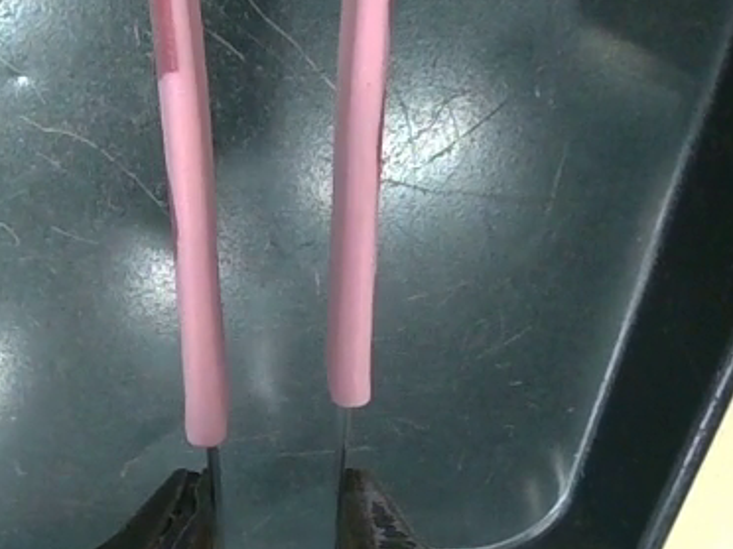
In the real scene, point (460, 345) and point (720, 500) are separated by four inches, point to point.
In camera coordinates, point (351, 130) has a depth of four inches.
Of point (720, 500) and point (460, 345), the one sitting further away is point (720, 500).
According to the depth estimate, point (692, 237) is seven inches from the camera.
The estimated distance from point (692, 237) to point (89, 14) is five inches.
